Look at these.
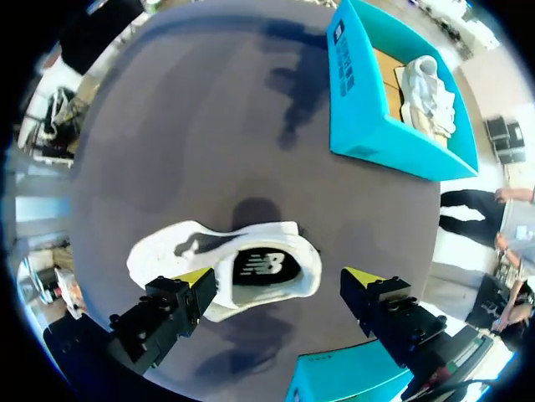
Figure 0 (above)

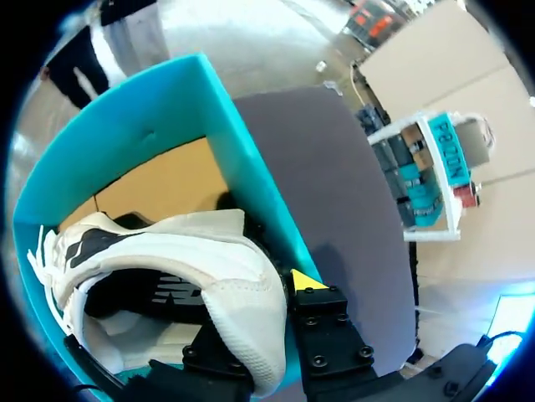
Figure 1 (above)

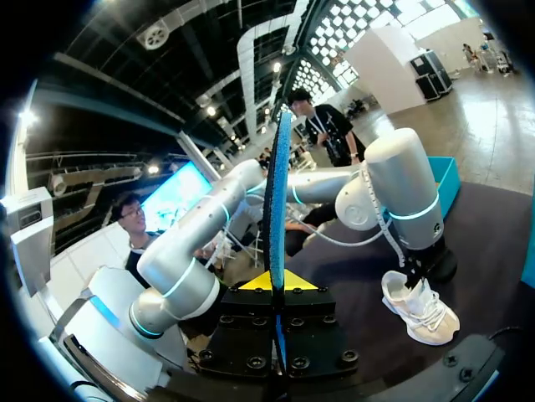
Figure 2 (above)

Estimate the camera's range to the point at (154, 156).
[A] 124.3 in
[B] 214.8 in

B

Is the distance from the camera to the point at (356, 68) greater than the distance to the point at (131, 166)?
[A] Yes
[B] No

B

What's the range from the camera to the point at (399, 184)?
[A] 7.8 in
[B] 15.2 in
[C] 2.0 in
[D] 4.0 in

A

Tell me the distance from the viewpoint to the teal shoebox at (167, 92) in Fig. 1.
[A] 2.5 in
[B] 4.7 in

B

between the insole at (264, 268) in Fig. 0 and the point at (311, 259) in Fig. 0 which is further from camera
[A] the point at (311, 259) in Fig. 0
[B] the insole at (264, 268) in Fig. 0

B

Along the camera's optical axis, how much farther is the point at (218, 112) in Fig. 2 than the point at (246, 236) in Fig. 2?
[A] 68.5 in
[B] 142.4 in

B

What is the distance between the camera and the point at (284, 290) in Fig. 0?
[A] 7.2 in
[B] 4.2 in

A

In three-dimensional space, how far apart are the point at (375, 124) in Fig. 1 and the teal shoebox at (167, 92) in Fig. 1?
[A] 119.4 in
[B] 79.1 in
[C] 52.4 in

C

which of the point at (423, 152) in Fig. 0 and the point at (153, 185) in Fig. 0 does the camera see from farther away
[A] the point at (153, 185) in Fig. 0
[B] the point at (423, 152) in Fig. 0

A

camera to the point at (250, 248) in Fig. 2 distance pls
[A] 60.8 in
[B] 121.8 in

B

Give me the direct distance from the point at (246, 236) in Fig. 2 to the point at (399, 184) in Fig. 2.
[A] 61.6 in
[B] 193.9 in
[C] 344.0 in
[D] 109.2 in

D

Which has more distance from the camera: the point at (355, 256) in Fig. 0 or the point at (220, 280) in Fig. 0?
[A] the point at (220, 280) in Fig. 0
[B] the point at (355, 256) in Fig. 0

B

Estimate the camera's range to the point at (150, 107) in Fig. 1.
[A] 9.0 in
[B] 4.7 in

B

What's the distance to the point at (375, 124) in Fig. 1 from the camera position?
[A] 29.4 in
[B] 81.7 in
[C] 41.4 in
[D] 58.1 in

C

